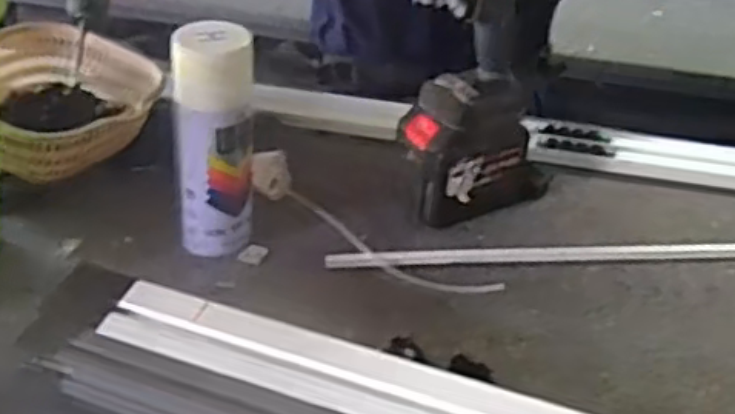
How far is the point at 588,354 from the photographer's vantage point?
733mm

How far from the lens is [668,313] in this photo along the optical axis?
775 millimetres

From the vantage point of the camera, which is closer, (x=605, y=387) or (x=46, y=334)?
(x=46, y=334)

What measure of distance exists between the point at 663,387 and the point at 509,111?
0.27m

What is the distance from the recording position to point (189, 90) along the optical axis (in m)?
0.71

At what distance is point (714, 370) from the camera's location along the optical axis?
2.415 ft

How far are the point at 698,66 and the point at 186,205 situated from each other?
0.98 metres

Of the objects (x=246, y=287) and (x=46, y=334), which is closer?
(x=46, y=334)

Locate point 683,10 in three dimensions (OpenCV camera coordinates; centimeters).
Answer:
(55.2, -34.6, 156.4)

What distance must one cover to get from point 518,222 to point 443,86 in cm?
15.5

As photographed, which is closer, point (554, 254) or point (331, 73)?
point (554, 254)

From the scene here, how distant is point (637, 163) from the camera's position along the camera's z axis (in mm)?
948

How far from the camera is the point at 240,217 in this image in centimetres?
79.1

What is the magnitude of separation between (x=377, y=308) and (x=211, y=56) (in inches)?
9.85

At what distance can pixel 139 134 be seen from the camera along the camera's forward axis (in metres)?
0.88

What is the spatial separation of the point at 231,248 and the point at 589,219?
349 millimetres

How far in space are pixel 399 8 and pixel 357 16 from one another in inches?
2.49

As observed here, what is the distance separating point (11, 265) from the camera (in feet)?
2.50

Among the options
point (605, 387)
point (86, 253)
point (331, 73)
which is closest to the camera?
point (605, 387)

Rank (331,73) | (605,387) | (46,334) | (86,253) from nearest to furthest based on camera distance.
1. (46,334)
2. (605,387)
3. (86,253)
4. (331,73)

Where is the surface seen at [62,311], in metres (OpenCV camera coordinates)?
(-0.222, 0.076, 0.639)

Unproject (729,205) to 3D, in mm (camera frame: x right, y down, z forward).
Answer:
(364, -3, 917)

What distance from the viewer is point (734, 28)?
4.973 ft
